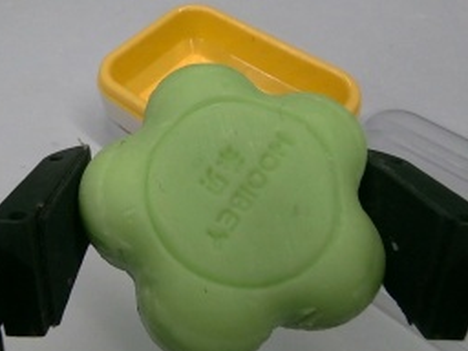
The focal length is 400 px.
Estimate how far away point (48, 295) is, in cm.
7.0
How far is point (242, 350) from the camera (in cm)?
6.8
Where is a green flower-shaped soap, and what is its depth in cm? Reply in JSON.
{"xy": [234, 222], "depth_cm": 7.0}
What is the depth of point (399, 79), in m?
0.262
